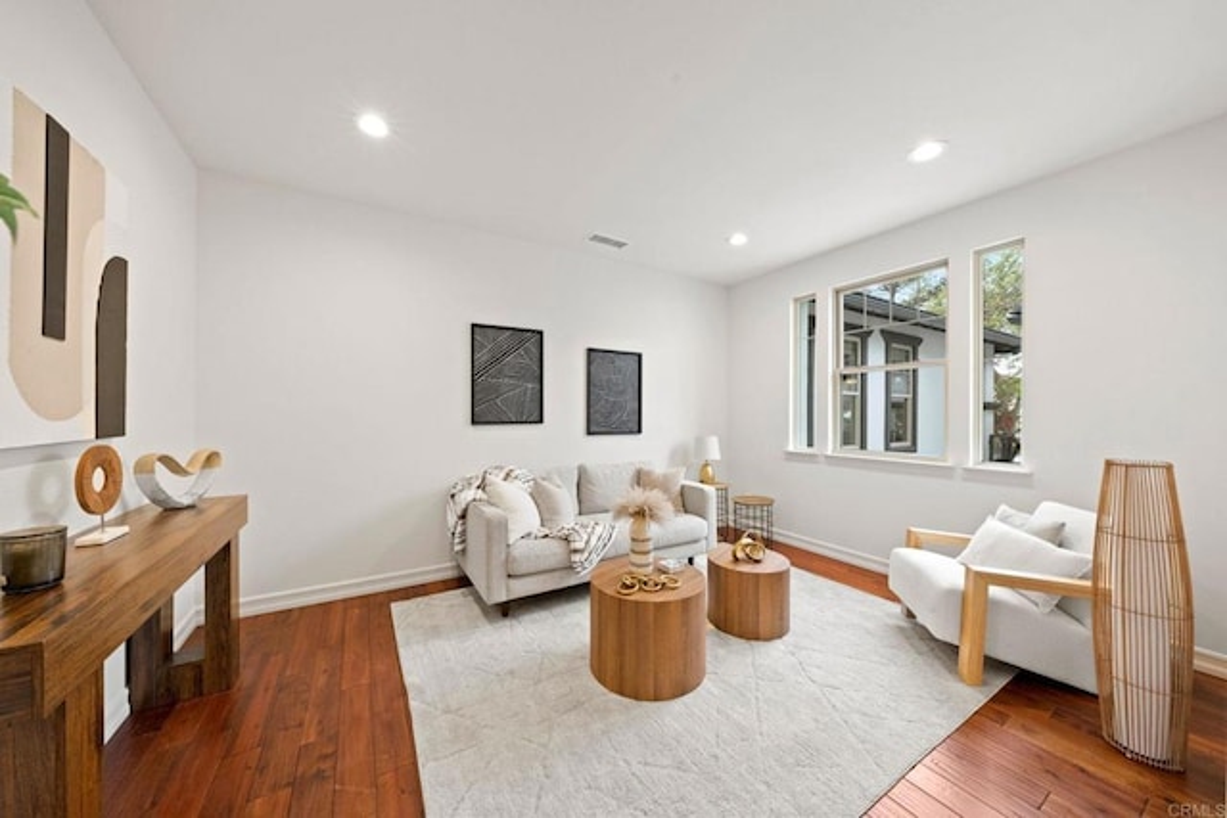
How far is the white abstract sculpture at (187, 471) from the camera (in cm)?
189.5
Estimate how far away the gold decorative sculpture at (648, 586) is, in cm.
211.2
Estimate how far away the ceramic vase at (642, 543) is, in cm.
227.9
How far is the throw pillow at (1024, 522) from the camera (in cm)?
231.8
